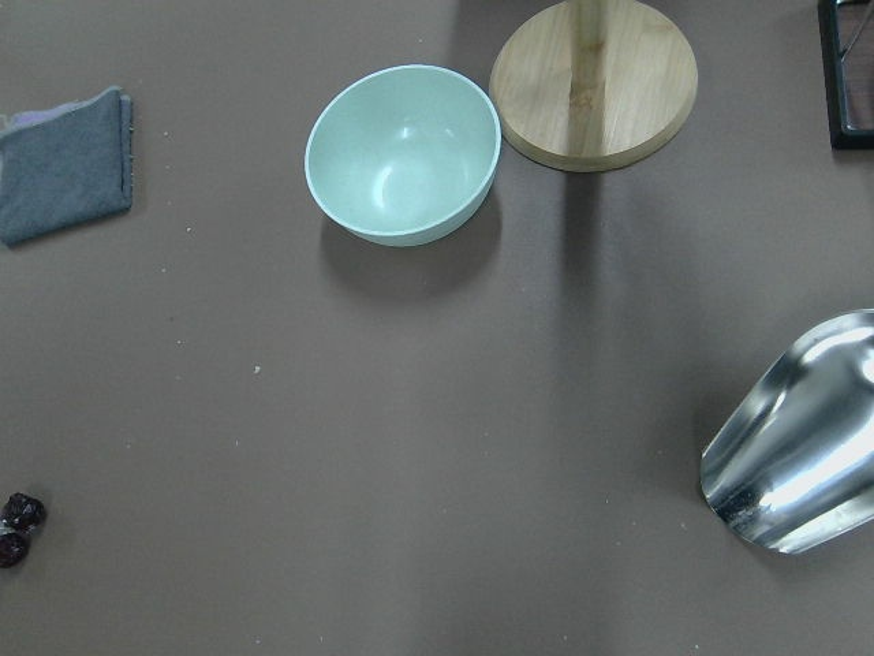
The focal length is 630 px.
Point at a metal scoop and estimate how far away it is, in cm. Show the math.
Pixel: (787, 468)
Edge pixels: (787, 350), (787, 552)
Span in pixels = 552 − 350 = 202 px
True span ≈ 10.8 cm
Depth = focal length × true span / span in pixels = 630 × 10.8 / 202 = 33.7 cm
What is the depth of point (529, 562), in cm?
37.3
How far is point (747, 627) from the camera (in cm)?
34.0
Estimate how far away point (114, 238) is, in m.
0.513
